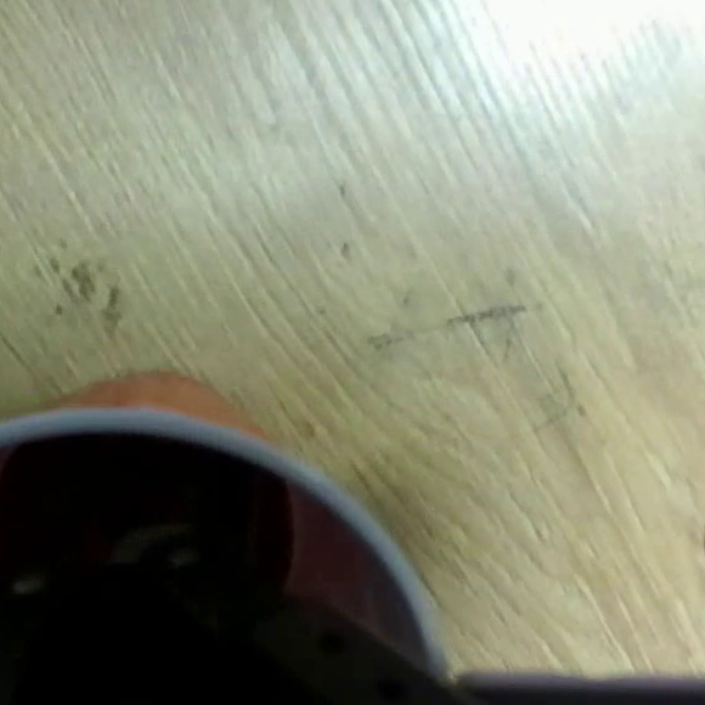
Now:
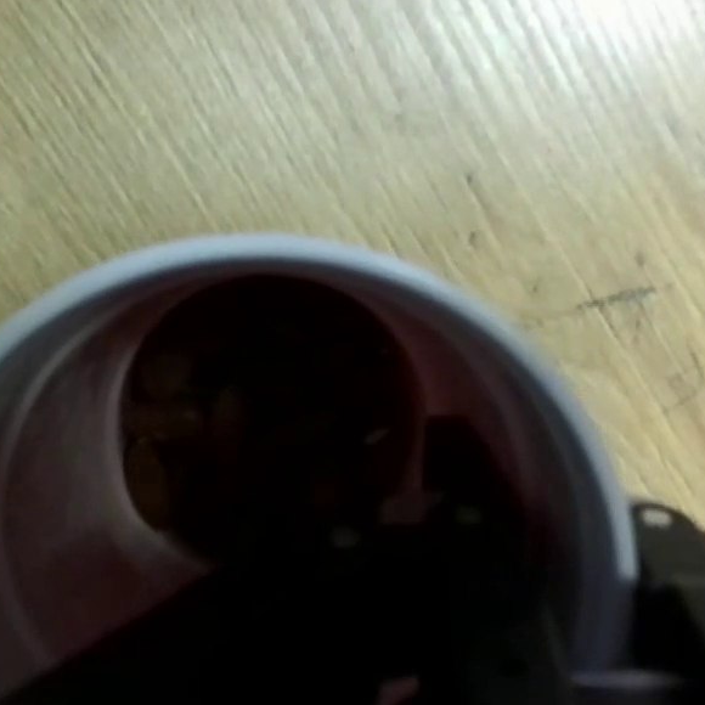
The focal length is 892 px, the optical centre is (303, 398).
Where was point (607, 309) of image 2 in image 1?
[477, 325]
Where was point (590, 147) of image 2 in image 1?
[461, 166]
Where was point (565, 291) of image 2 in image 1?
[436, 304]
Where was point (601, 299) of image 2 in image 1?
[471, 315]
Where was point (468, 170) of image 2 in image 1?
[341, 182]
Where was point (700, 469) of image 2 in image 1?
[570, 488]
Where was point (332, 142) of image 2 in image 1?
[207, 147]
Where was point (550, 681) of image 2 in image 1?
on the gripper
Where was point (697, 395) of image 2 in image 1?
[566, 415]
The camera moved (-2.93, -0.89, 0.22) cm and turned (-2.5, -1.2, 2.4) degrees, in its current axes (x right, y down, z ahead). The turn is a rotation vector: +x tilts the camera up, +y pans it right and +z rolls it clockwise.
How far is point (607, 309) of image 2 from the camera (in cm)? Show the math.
Same point in image 1: (477, 325)
Lens distortion: small
Without the rotation = (477, 325) rotated by (2.5, 1.2, -2.4) degrees = (493, 278)
Shift in x = 493 - 607 = -114 px
Pixels from centre = 493 - 303 = 190 px
Depth = (focal length · move right - pixels from centre · move ahead) / shift = (892 · (-2.93) - 190 · 0.22) / (-114) = (-2613.56 - 41.8) / (-114) = -2655.36 / (-114) = 23.3 cm
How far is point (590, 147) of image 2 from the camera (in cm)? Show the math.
Same point in image 1: (461, 166)
Lens distortion: small
Without the rotation = (461, 166) rotated by (2.5, 1.2, -2.4) degrees = (472, 116)
Shift in x = 472 - 590 = -118 px
Pixels from centre = 472 - 303 = 169 px
Depth = (focal length · move right - pixels from centre · move ahead) / shift = (892 · (-2.93) - 169 · 0.22) / (-118) = (-2613.56 - 37.18) / (-118) = -2650.74 / (-118) = 22.5 cm
